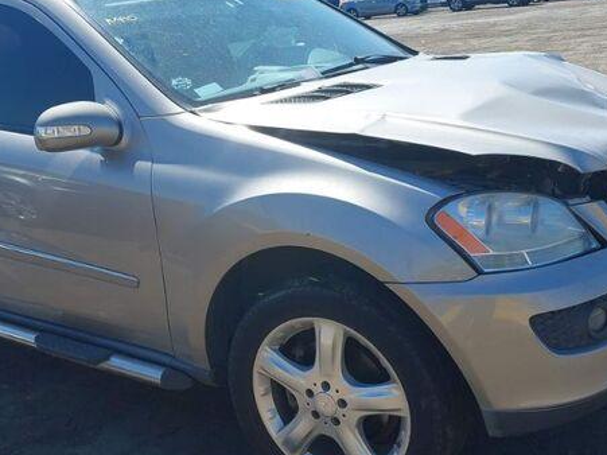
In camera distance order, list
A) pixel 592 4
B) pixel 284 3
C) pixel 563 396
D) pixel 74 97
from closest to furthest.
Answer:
pixel 563 396
pixel 74 97
pixel 284 3
pixel 592 4

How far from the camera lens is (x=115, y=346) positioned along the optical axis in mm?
3485

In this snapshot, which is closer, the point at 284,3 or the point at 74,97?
the point at 74,97

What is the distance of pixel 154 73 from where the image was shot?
3367mm

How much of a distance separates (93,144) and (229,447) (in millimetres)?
1309

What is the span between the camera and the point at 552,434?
11.2ft

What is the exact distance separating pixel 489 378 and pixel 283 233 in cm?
76

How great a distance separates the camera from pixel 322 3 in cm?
464

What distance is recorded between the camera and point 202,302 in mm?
3132

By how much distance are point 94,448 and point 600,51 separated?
14.3 metres

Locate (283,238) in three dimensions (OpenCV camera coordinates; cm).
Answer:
(-7, 4, 284)

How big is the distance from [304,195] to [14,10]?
68.7 inches

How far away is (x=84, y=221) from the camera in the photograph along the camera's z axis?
11.0 ft

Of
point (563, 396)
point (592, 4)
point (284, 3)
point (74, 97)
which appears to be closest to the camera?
point (563, 396)

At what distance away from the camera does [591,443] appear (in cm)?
333

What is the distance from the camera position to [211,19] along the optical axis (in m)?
3.81

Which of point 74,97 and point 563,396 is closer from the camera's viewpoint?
point 563,396

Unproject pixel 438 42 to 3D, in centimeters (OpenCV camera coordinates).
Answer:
(344, -474, 2283)

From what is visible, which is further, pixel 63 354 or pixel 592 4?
pixel 592 4

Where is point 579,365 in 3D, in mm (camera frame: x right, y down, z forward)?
(798, 398, 2630)

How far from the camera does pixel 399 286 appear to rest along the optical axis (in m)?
2.66

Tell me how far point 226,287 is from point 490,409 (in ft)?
3.23

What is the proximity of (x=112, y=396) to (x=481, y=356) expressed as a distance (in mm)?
2048
